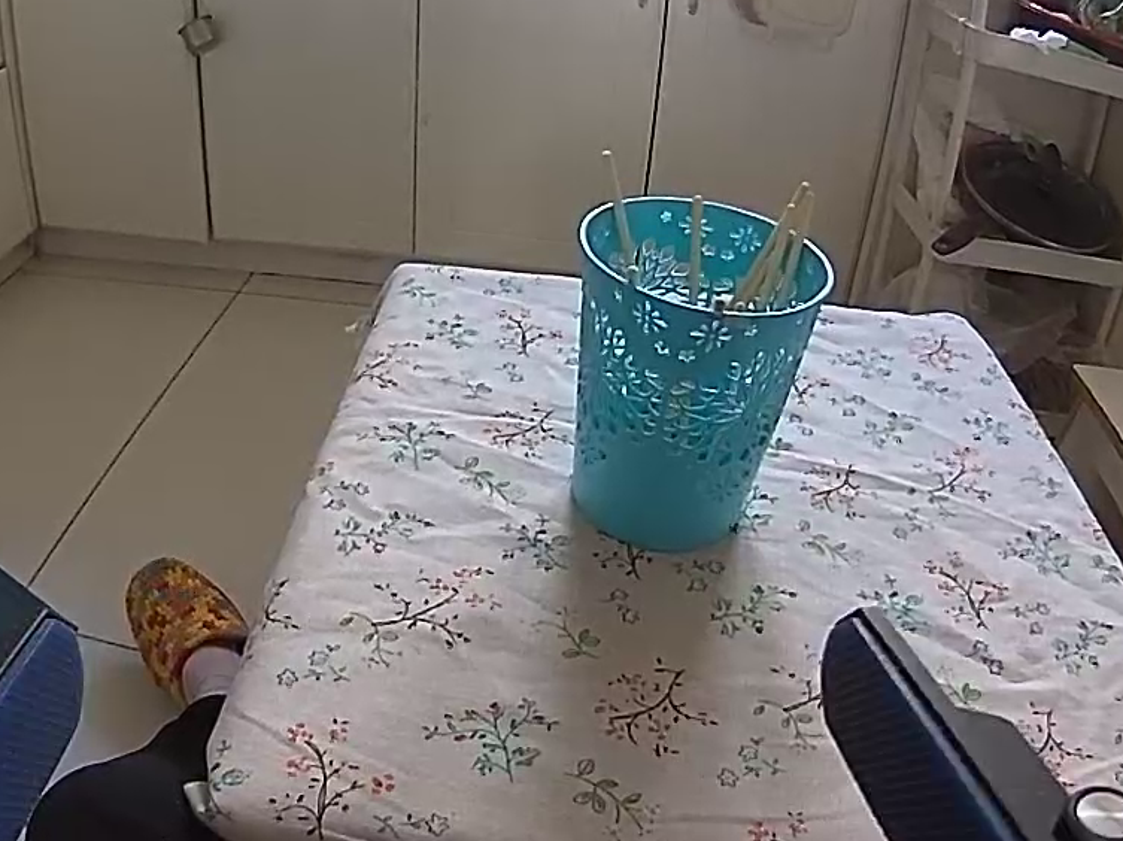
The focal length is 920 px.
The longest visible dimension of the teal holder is 19.3 centimetres.
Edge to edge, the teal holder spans 11.0 centimetres.
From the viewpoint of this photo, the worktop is 39.3 centimetres away.
